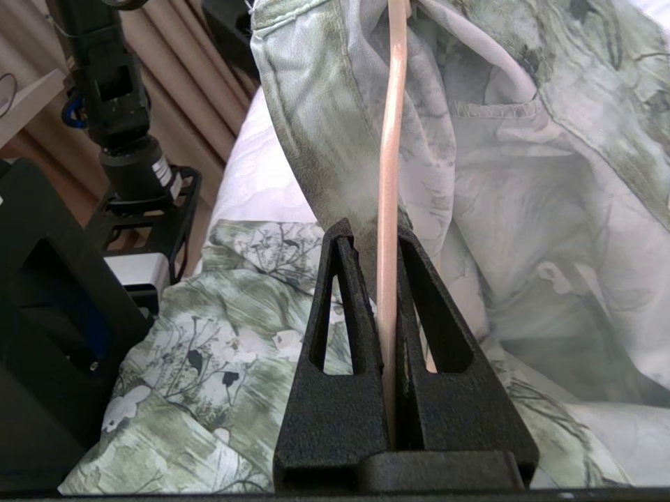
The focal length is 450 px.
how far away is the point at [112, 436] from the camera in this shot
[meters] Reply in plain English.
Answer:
In this image, the depth of the point at [112, 436] is roughly 0.355 m.
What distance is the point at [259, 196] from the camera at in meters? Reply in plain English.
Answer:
In this image, the depth of the point at [259, 196] is roughly 0.616 m.
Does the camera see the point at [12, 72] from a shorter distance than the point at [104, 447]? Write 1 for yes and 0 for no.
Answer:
0
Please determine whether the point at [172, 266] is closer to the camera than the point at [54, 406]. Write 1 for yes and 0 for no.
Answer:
0
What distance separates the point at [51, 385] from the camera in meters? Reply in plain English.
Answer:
The picture puts the point at [51, 385] at a depth of 0.341 m.
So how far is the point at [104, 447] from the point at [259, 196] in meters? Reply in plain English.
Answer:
The distance of the point at [104, 447] from the point at [259, 196] is about 0.361 m.
